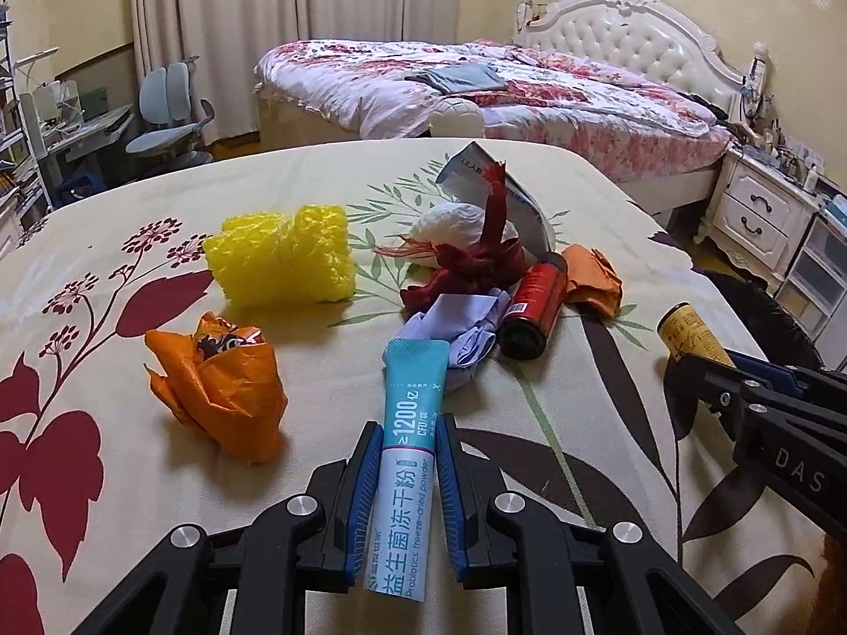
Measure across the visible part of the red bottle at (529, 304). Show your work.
Actual size ≈ 2.3 cm
Edges: (512, 297), (558, 316)
Size in pixels = √((558 - 512)² + (316 - 297)²) = 50 px
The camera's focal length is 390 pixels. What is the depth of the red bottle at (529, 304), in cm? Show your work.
Depth = focal length · actual size / size in pixels = 390 · 2.3 / 50 = 17.9 cm
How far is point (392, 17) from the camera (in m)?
2.230
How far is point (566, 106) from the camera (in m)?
0.731
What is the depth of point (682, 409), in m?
0.151
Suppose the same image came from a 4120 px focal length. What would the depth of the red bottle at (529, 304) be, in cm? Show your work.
Depth = focal length · actual size / size in pixels = 4120 · 2.3 / 50 = 189.5 cm
